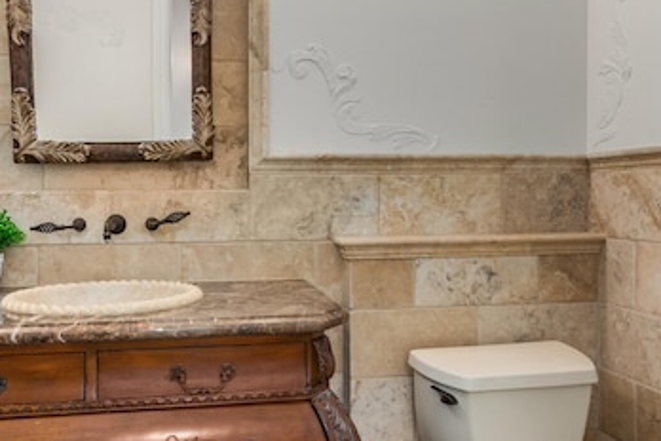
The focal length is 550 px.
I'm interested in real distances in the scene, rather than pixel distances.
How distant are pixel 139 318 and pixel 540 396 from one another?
107 cm

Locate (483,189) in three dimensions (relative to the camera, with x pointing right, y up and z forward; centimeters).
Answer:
(48, 11, 184)

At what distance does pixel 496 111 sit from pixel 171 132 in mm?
1044

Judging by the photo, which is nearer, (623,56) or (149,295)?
(149,295)

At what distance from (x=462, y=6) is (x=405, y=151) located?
0.50 m

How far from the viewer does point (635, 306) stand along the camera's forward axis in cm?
178

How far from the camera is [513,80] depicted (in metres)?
1.86

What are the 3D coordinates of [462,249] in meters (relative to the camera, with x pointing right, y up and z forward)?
(0.40, -0.09, 1.77)

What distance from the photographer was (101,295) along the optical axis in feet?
4.74

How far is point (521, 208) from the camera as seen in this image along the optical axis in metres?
1.88

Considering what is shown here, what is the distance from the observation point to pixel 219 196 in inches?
64.4

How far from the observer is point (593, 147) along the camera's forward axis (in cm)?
191

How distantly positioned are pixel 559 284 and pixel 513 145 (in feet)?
1.53

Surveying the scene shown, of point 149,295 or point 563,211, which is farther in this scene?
point 563,211

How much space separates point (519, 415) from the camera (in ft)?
5.04

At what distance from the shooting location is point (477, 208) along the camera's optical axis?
1836 millimetres

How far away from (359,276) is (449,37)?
813 mm

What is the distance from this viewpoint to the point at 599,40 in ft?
6.16

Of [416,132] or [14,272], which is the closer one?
[14,272]

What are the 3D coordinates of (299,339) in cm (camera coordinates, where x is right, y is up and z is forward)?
(-8, -26, 123)

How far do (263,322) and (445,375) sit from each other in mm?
603
